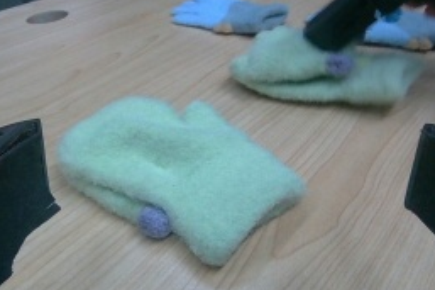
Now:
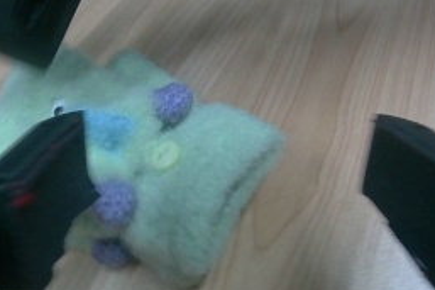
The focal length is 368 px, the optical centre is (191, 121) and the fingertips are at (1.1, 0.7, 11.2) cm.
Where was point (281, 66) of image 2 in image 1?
[326, 131]
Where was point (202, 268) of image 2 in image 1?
[222, 259]
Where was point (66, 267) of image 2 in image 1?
[108, 228]
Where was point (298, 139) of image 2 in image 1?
[328, 186]
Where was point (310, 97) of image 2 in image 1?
[346, 158]
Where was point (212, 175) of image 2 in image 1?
[243, 197]
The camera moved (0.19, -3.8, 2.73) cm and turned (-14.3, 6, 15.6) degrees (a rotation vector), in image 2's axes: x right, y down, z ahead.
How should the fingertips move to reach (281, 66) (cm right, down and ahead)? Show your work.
Same point in image 1: (326, 131)
Lens distortion: small
Corrected for the turn = (326, 131) rotated by (14.3, -6, -15.6) degrees = (273, 8)
Parallax in y = 8 - 66 = -58 px
Pixels from centre = 8 - 121 = -113 px
Depth = (focal length * move down - pixels from centre * move ahead) / parallax = (368 * (-3.8) - (-113) * 2.73) / (-58) = (-1398.4 - (-308.49)) / (-58) = -1089.91 / (-58) = 18.8 cm
Right of the camera = (x - centre x) * depth / focal length = (281 - 191) * 18.8 / 368 = 4.6 cm
Down from the camera = (y - centre y) * depth / focal length = (66 - 121) * 18.8 / 368 = -2.8 cm
Offset = (right, down, depth) - fingertips = (4.6, -2.8, 18.8) - (1.1, 0.7, 11.2) = (3.5, -3.5, 7.6) cm
Between the fingers? no
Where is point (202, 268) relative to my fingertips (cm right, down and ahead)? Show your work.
Same point in image 1: (222, 259)
Lens distortion: small
Corrected for the turn = (222, 259) rotated by (14.3, -6, -15.6) degrees = (205, 154)
Parallax in y = 154 - 268 = -114 px
Pixels from centre = 154 - 121 = 33 px
Depth = (focal length * move down - pixels from centre * move ahead) / parallax = (368 * (-3.8) - 33 * 2.73) / (-114) = (-1398.4 - 90.09) / (-114) = -1488.49 / (-114) = 13.1 cm
Right of the camera = (x - centre x) * depth / focal length = (202 - 191) * 13.1 / 368 = 0.4 cm
Down from the camera = (y - centre y) * depth / focal length = (268 - 121) * 13.1 / 368 = 5.2 cm
Offset = (right, down, depth) - fingertips = (0.4, 5.2, 13.1) - (1.1, 0.7, 11.2) = (-0.7, 4.5, 1.9) cm
Between the fingers? no
